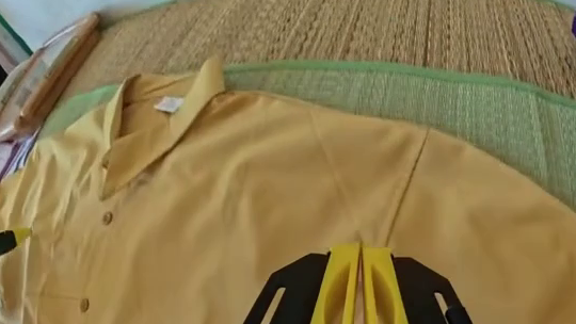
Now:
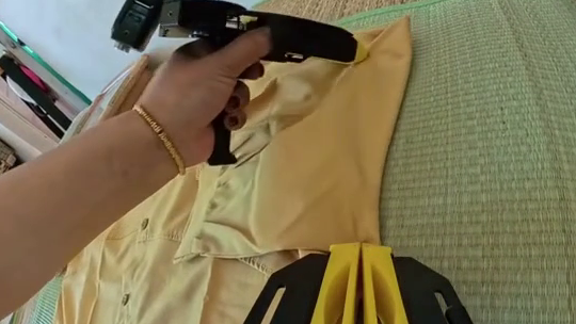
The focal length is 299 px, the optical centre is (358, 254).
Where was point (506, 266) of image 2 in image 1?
out of view
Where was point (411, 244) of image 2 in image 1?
out of view
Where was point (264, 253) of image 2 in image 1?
out of view
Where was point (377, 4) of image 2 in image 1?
[393, 52]
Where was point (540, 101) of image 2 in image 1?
[550, 297]
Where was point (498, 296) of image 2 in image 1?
out of view
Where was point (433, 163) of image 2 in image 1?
out of view
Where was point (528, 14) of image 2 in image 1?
[565, 145]
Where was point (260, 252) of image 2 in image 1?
out of view
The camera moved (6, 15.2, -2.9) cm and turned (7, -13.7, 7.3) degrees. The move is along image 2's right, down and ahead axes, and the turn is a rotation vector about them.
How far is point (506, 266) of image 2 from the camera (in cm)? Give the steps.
In image 1: out of view, so can't triangulate
Depth ≈ 16.2 cm
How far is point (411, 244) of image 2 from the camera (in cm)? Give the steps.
In image 1: out of view, so can't triangulate
Depth ≈ 19.1 cm
